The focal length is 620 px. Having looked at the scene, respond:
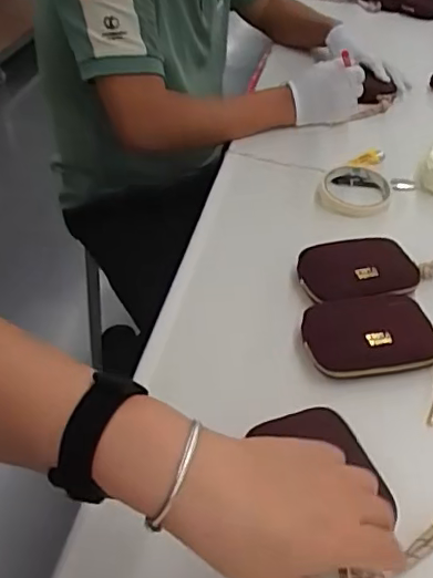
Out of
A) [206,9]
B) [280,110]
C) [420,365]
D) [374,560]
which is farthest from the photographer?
[206,9]

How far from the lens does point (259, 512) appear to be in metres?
0.31

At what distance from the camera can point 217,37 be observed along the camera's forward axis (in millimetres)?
1082

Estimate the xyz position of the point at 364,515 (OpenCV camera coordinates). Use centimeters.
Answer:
(8.3, 12.6, 34.3)

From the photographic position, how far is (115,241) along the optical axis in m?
1.09

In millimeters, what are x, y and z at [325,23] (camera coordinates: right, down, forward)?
(196, -479, 1104)

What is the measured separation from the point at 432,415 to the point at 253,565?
0.25 m

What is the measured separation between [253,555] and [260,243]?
0.50 meters

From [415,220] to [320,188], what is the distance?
0.410ft

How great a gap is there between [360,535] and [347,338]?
0.774ft

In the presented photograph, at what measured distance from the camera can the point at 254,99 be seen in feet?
2.96

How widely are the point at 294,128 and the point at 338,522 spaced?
703mm

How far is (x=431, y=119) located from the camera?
979 millimetres

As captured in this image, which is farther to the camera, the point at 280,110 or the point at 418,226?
the point at 280,110

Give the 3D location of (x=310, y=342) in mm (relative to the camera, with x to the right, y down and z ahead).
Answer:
(85, 48, 556)

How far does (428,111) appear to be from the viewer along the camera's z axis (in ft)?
3.27

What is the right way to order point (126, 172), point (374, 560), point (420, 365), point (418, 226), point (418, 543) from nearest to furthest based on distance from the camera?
point (374, 560) → point (418, 543) → point (420, 365) → point (418, 226) → point (126, 172)

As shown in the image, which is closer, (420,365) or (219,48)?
(420,365)

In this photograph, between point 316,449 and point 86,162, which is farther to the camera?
point 86,162

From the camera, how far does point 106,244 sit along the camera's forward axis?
1100 millimetres

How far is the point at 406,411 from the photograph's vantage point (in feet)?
1.68

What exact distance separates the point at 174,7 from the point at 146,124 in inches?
8.04

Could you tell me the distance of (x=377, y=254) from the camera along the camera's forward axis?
0.63 meters
